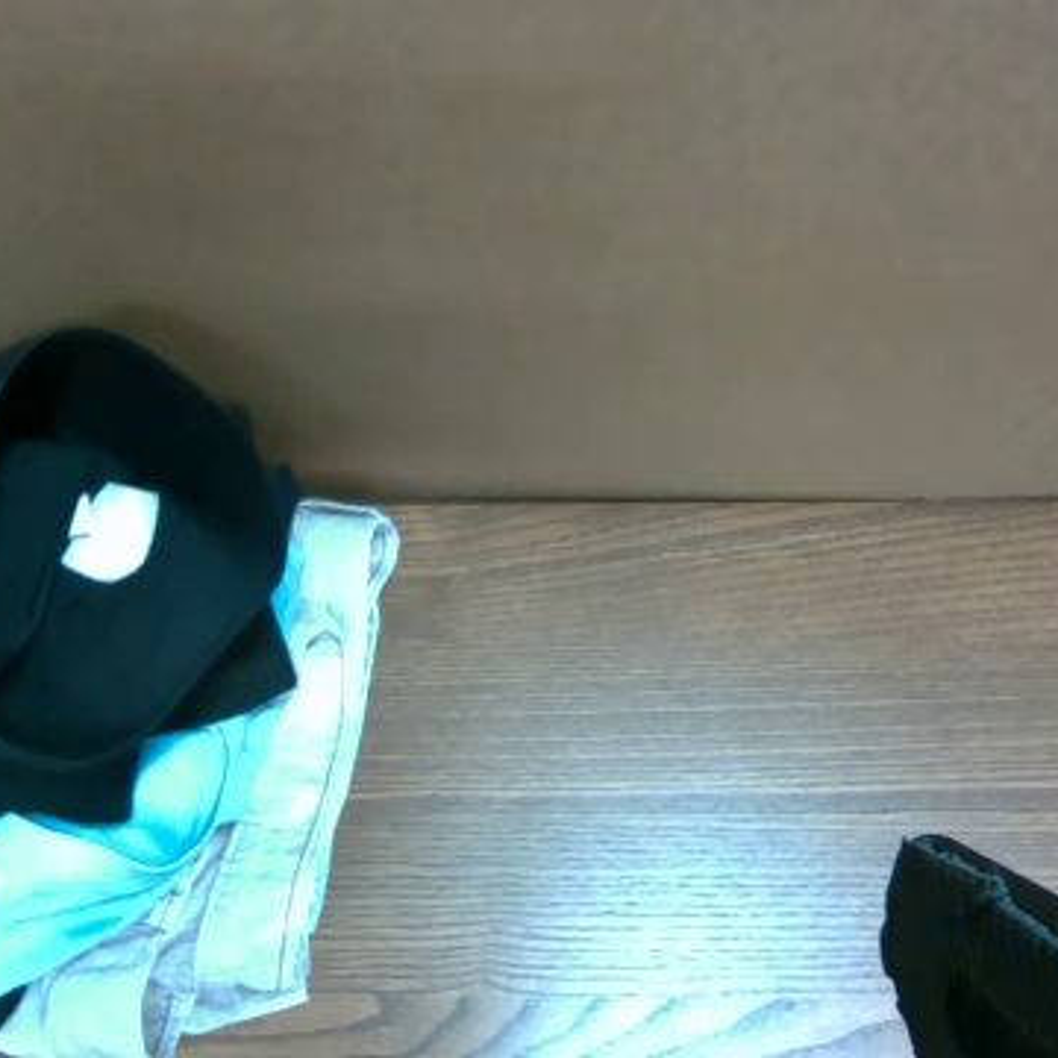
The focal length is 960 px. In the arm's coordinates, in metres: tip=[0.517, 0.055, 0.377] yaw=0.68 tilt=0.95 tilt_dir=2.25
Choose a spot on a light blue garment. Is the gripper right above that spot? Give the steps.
Light blue garment: pixel (74, 880)
Spot straight below the gripper: (430, 1004)
Gap right in the image ~ -0.116 m
Gap up in the image ~ 0.030 m
Image right, in the arm's axes = (cos(yaw), sin(yaw)) = (cos(0.68), sin(0.68)) = (0.778, 0.629)
Image up, in the arm's axes = (-sin(yaw), cos(yaw)) = (-0.629, 0.778)
Move = gap right * image right + gap up * image up = -0.116 * (0.778, 0.629) + 0.030 * (-0.629, 0.778) = (-0.109, -0.050) m
Goal = tip + move = (0.517, 0.055) + (-0.109, -0.050) = (0.408, 0.005) m
Distance to move = sqrt((-0.109)**2 + (-0.050)**2) = 0.120 m
Lined up (within 0.02 m)? 0.120 >= 0.02, so no
